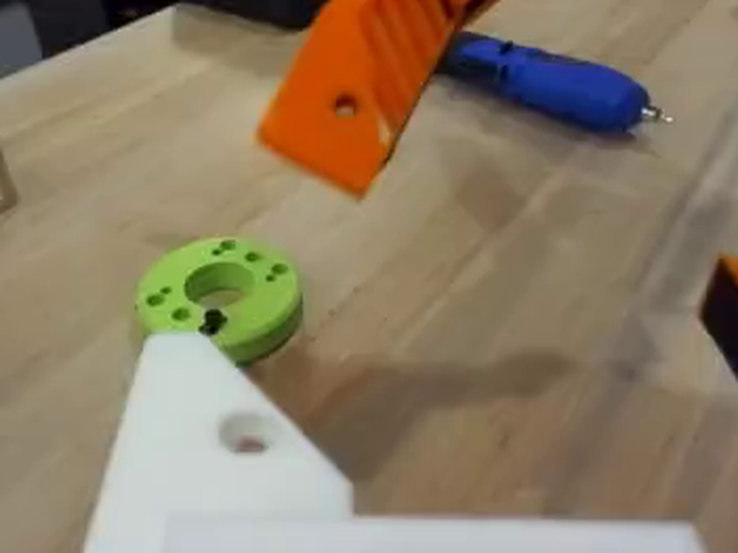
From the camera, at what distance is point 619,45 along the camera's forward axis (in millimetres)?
708

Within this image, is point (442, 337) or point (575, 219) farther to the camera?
point (575, 219)

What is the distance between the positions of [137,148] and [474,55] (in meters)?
0.275

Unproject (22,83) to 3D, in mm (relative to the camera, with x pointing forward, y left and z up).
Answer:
(639, 296, 165)

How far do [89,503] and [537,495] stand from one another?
0.195 m

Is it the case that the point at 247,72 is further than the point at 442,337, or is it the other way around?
the point at 247,72

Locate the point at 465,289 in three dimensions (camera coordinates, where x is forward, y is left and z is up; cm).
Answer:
(44.4, -5.6, -0.7)

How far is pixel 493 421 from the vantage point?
37.1cm

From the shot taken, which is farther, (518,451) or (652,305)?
(652,305)

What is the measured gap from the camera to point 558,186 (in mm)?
528

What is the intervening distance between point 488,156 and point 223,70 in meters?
0.258

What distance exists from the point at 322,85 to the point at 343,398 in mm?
194

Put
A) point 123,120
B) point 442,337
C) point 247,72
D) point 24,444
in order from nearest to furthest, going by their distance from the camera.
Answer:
point 24,444
point 442,337
point 123,120
point 247,72

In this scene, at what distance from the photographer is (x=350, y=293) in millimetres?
439

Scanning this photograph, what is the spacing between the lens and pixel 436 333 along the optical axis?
416 millimetres

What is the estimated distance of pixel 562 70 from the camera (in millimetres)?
573

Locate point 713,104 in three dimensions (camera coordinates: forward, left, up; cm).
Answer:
(62.2, -27.8, 13.9)

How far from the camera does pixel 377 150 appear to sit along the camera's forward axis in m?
0.225

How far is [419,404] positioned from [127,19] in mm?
2812

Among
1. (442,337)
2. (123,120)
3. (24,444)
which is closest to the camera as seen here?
(24,444)

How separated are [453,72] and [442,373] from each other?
0.332 m

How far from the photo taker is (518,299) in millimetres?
438

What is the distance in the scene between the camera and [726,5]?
0.782 meters
